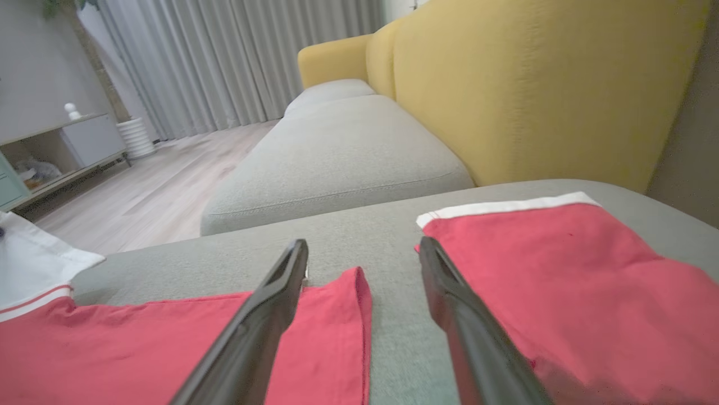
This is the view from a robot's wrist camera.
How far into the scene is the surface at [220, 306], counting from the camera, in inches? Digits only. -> 8.5
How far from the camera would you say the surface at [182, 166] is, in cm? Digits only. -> 220.3
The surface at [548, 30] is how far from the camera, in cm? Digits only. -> 36.7
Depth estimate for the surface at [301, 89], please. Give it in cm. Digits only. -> 325.0
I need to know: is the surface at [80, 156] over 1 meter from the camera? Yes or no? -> Yes.
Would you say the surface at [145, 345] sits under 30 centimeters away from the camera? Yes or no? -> Yes.
